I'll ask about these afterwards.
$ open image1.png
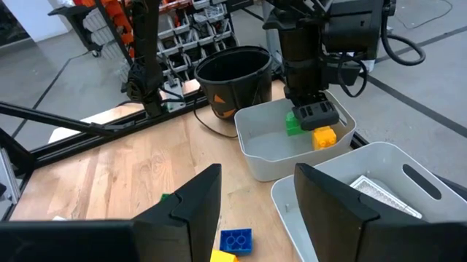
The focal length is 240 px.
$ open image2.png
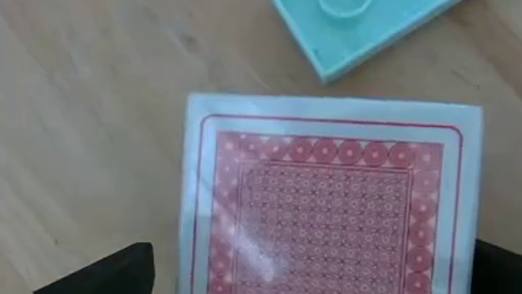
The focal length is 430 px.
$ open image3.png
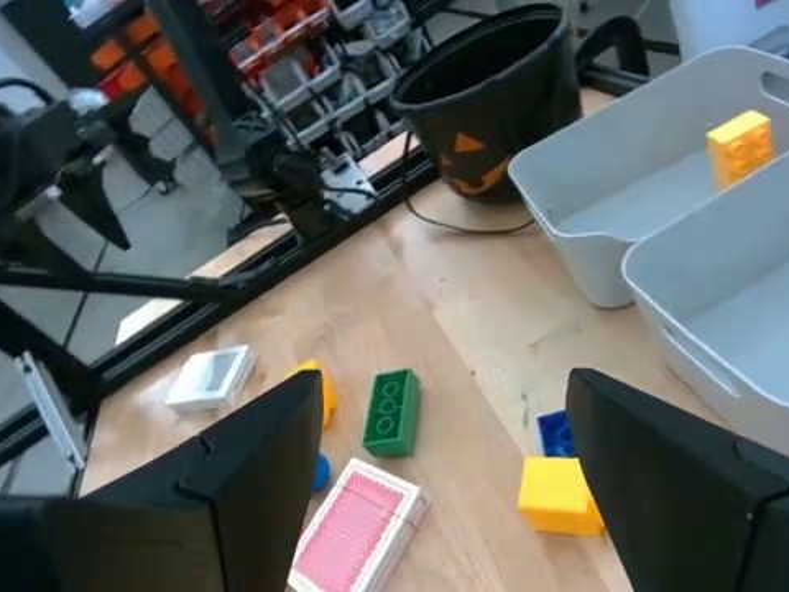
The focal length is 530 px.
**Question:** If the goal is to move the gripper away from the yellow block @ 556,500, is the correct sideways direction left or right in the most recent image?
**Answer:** left

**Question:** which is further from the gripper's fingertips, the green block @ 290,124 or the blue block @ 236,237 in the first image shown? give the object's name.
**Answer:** green block

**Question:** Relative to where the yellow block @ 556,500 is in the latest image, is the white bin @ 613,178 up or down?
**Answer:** up

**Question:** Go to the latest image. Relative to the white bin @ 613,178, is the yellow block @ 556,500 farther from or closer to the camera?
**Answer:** closer

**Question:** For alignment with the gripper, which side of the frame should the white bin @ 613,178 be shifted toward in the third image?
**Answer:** left

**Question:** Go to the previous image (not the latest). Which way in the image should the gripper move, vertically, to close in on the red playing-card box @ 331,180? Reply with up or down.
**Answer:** up

